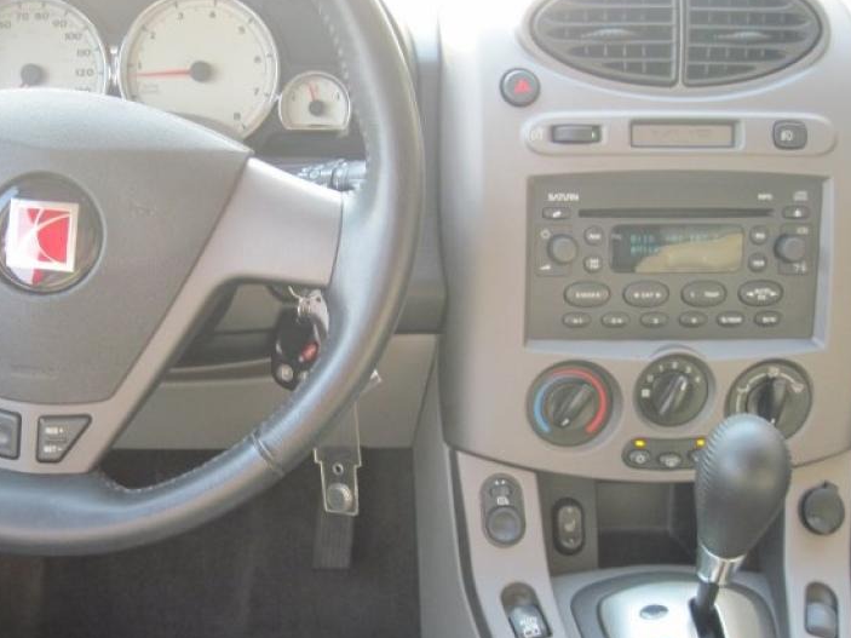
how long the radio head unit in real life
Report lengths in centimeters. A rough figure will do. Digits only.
19
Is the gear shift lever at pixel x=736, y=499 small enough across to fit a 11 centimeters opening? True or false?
true
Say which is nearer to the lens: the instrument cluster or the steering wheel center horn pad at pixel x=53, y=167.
steering wheel center horn pad
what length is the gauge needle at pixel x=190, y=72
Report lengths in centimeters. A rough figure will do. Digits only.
5
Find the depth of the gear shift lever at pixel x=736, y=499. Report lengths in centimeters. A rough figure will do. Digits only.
98
